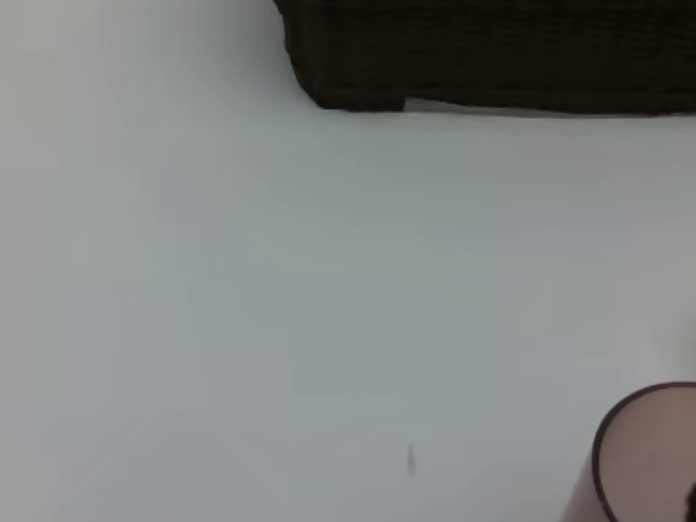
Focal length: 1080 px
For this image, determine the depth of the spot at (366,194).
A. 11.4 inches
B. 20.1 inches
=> B.
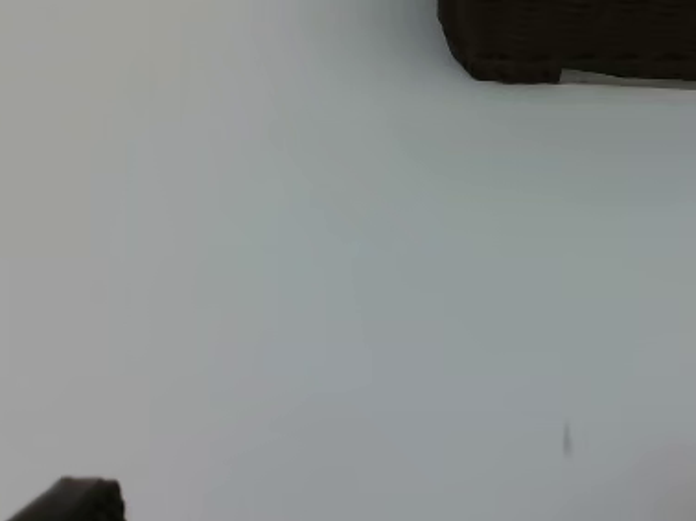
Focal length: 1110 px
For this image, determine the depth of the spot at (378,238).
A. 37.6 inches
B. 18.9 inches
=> B.
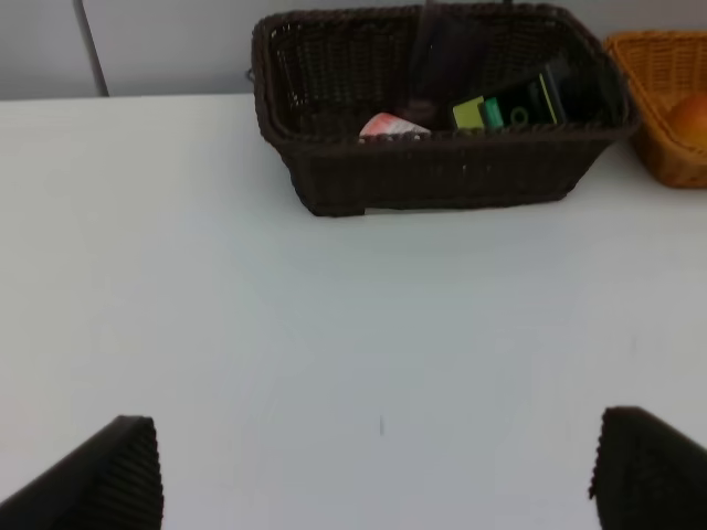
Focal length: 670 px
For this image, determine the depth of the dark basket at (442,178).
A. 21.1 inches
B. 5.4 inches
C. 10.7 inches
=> A.
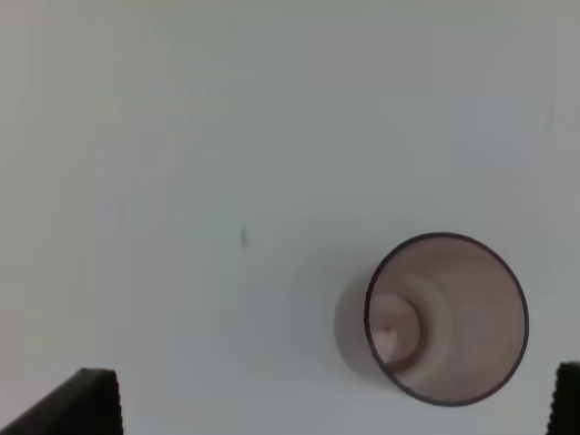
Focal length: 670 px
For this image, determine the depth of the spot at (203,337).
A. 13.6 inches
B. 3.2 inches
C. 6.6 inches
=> A.
